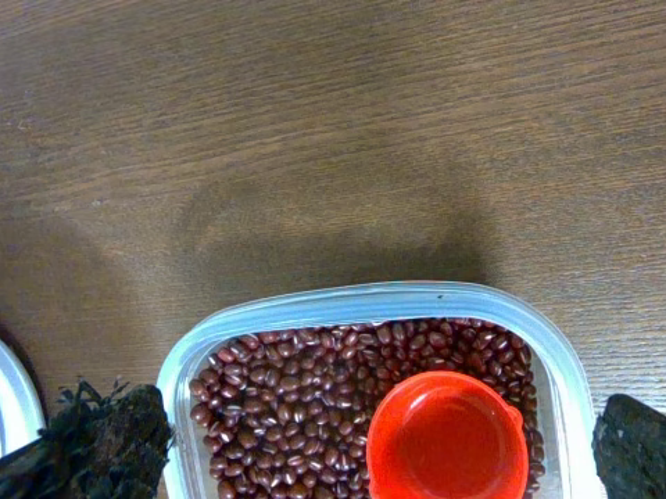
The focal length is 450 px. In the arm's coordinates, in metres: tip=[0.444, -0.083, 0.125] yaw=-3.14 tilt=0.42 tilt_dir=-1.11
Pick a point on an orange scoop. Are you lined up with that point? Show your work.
Orange scoop: at (444, 438)
Spot straight below the gripper: (433, 317)
Gap right in the picture ≈ 0.007 m
Gap up in the picture ≈ -0.042 m
Picture right, in the arm's axes = (cos(yaw), sin(yaw)) = (cos(-3.14), sin(-3.14)) = (-1.000, -0.002)
Picture up, in the arm's axes = (-sin(yaw), cos(yaw)) = (0.002, -1.000)
Move = gap right × picture right + gap up × picture up = 0.007 × (-1.000, -0.002) + (-0.042) × (0.002, -1.000) = (-0.007, 0.042) m
New position = tip + move = (0.444, -0.083) + (-0.007, 0.042) = (0.437, -0.041) m
Length of the move = √((-0.007)² + 0.042²) = 0.043 m
Lined up (within 0.02 m)? 0.043 ≥ 0.02, so no
